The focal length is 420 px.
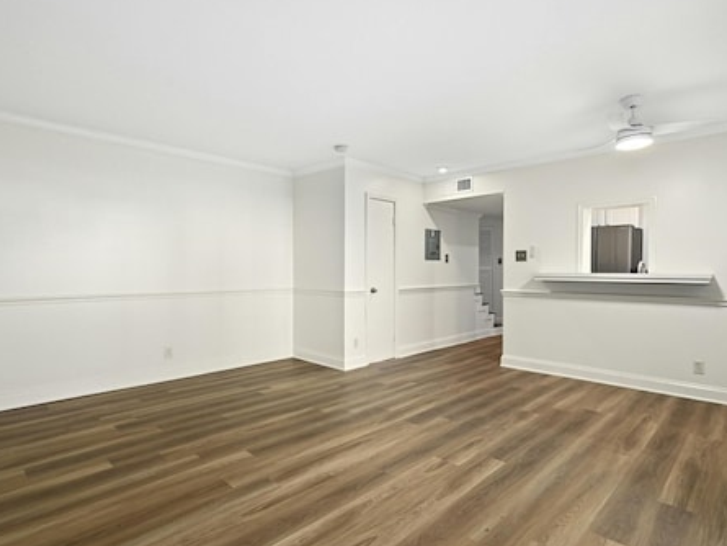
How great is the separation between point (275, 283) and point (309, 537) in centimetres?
394

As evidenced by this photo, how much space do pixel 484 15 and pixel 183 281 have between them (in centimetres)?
399

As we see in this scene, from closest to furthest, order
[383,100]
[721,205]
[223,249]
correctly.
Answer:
[383,100], [721,205], [223,249]

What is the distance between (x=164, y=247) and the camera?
15.0 feet

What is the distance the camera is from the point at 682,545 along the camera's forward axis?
6.35 ft

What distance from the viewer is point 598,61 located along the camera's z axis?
2688 mm

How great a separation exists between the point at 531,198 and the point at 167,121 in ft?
13.5

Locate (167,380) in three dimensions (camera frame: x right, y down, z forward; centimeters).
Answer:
(-216, 118, 456)

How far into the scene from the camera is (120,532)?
6.48 ft

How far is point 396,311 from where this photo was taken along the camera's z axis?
587cm

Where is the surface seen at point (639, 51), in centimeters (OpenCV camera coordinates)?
(167, -135, 257)

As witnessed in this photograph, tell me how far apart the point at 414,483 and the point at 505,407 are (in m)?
1.65

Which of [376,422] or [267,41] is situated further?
[376,422]

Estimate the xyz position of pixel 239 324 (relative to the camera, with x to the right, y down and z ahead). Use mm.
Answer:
(-1568, 648, 5223)

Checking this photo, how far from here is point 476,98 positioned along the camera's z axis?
10.8ft

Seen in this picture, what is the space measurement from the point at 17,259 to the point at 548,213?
215 inches

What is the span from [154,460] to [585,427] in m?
3.18

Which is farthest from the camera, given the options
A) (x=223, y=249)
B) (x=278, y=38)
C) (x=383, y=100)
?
(x=223, y=249)

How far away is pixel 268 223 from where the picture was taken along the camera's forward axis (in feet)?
18.1

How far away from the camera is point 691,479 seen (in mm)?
2531

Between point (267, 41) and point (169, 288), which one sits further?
point (169, 288)

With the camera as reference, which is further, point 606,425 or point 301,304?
point 301,304

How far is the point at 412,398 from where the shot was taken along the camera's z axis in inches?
159
